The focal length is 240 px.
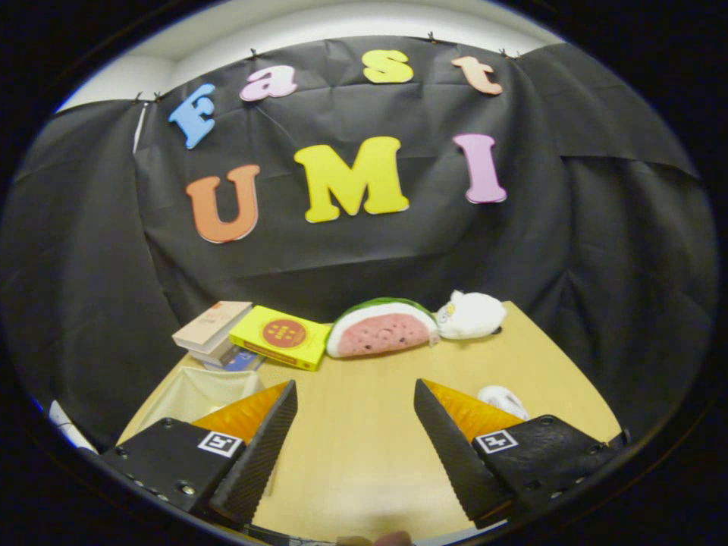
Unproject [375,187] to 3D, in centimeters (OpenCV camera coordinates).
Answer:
(3.9, -32.4, 76.3)

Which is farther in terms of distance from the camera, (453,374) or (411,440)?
(453,374)

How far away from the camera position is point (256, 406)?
10.2 cm

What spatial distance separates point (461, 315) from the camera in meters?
0.60

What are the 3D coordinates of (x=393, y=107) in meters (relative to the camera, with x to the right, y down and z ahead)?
(0.104, -0.662, 0.651)

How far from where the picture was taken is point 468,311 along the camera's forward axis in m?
0.60

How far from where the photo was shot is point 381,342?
0.60 meters

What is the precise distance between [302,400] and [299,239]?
585mm

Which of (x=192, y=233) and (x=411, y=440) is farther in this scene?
(x=192, y=233)

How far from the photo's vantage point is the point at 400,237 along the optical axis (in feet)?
2.68

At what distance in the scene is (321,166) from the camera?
73.5 cm

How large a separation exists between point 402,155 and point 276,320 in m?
0.72

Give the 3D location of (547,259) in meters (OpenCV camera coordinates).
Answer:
(0.796, -0.070, 0.832)

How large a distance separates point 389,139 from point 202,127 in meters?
0.77

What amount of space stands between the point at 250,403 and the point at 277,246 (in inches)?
30.85

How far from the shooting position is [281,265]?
84.4cm

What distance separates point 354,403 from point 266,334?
32.1 centimetres

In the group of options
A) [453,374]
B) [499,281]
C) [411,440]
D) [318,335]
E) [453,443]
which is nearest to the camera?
[453,443]

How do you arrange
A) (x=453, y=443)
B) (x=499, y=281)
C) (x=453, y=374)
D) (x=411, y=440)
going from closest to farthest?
(x=453, y=443)
(x=411, y=440)
(x=453, y=374)
(x=499, y=281)

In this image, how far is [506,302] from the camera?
757 millimetres

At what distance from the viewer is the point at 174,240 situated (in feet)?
2.64

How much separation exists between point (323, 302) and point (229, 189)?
606mm
